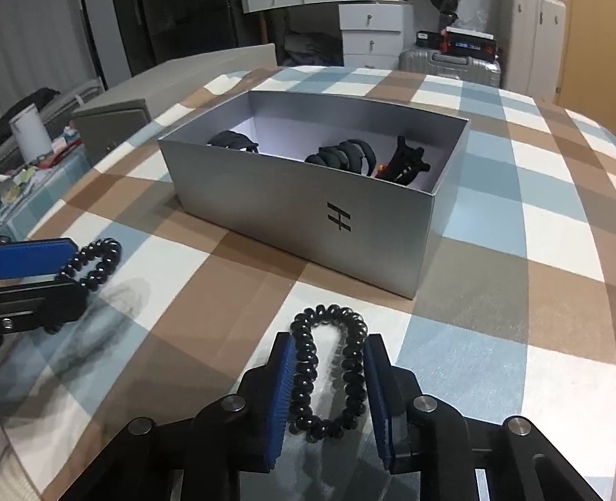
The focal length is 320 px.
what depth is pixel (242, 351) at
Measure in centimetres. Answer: The camera is 14.5 cm from pixel (242, 351).
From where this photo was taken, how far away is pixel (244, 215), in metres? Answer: 0.189 m or so.
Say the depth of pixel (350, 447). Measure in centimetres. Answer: Approximately 10.7 cm.
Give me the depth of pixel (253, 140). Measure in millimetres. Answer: Roughly 264 mm.
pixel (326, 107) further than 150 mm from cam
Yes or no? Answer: yes
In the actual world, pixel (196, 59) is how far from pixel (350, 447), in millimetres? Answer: The distance is about 798 mm.
